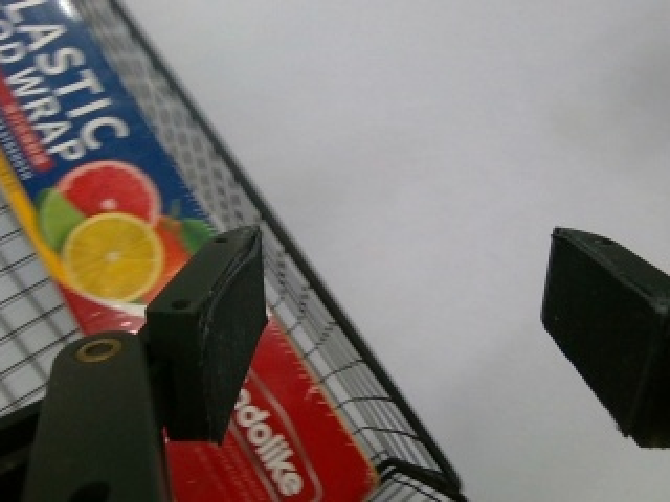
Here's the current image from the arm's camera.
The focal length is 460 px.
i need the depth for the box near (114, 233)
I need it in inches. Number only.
6.0
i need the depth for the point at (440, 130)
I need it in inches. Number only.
10.1
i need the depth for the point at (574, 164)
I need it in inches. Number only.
10.3
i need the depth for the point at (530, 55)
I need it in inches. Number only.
11.2
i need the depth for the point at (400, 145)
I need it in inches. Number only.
9.8
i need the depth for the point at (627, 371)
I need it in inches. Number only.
2.9
